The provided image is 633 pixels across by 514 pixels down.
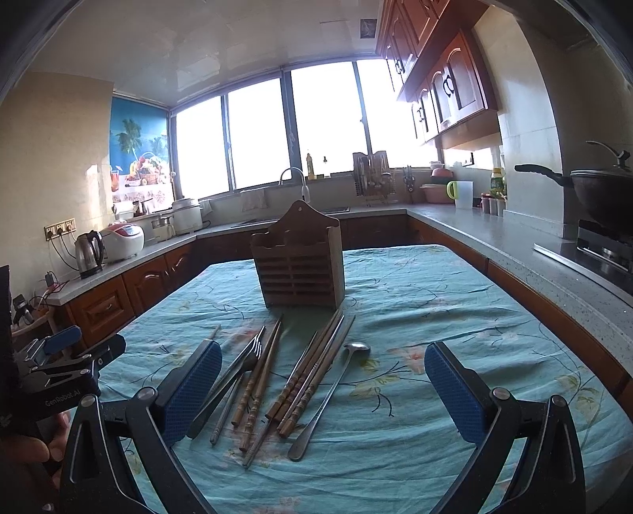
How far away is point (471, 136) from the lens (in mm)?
1128

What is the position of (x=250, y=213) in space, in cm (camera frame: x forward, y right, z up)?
(202.3, -61.7, 50.3)

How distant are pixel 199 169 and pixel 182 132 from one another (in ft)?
1.747

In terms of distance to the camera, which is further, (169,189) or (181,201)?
(169,189)

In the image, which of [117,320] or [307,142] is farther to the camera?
[307,142]

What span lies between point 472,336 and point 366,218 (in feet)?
3.932

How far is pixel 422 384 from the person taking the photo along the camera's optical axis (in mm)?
217

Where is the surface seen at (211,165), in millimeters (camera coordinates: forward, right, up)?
(2118, -1106, 1066)

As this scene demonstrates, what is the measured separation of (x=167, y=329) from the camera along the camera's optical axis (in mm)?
392

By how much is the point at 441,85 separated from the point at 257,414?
156.8cm

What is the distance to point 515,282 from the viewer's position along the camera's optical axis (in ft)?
1.174

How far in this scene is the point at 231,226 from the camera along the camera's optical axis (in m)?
1.703

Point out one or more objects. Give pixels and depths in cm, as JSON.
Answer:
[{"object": "bench", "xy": [435, 300], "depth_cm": 38.0}, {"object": "wooden holder", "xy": [299, 260], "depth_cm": 39.9}]

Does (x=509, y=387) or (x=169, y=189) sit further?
(x=169, y=189)

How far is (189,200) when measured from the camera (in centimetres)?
180.0

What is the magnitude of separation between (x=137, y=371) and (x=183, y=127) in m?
2.739

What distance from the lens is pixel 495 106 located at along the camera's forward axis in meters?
0.605

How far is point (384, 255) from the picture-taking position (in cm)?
67.1
